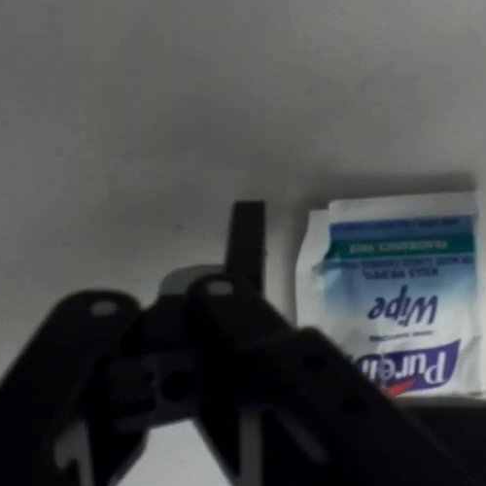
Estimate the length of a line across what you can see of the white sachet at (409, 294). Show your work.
Physical span ≈ 4.4 cm
Endpoints: (297, 298), (478, 293)
Span in pixels = sqrt((478 - 297)^2 + (298 - 293)^2) = 181 px
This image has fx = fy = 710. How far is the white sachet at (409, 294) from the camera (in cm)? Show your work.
Depth = focal length * physical span / span in pixels = 710 * 4.4 / 181 = 17.3 cm
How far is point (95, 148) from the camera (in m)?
0.173
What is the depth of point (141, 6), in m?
0.173
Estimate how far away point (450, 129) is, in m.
0.178
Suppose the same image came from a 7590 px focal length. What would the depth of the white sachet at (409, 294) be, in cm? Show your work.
Depth = focal length * physical span / span in pixels = 7590 * 4.4 / 181 = 184.5 cm
